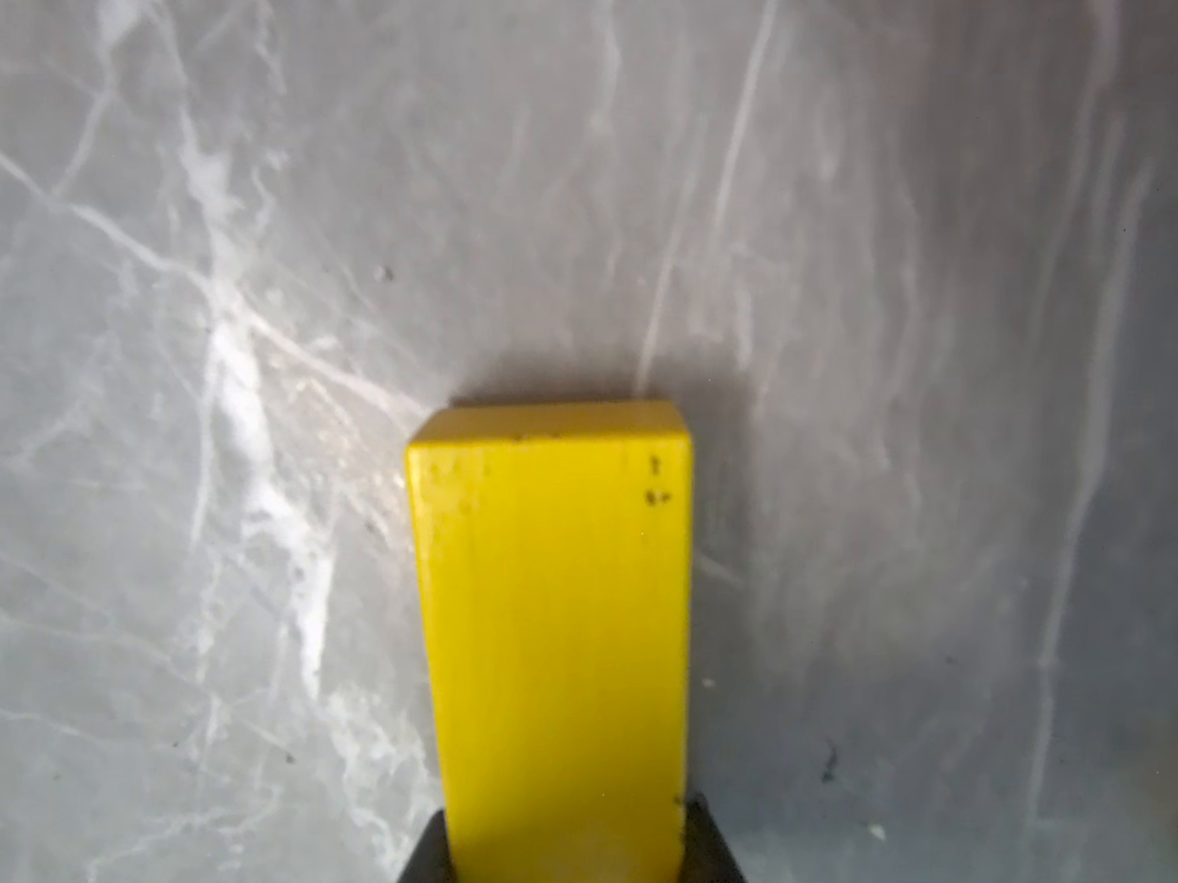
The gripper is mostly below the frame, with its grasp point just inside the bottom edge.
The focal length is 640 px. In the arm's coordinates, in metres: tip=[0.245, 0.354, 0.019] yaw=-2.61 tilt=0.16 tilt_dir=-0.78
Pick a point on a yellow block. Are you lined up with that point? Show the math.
Yellow block: at (558, 614)
Going straight down, the gripper lands at: (579, 844)
Error right in the picture ≈ -0.002 m
Error up in the picture ≈ 0.043 m
Picture right, in the arm's axes = (cos(yaw), sin(yaw)) = (cos(-2.61), sin(-2.61)) = (-0.862, -0.507)
Picture up, in the arm's axes = (-sin(yaw), cos(yaw)) = (0.507, -0.862)
Move = error right × picture right + error up × picture up = -0.002 × (-0.862, -0.507) + 0.043 × (0.507, -0.862) = (0.024, -0.036) m
Goal = tip + move = (0.245, 0.354) + (0.024, -0.036) = (0.269, 0.318) m
Length of the move = √(0.024² + (-0.036)²) = 0.043 m
Lined up (within 0.02 m)? 0.043 ≥ 0.02, so no
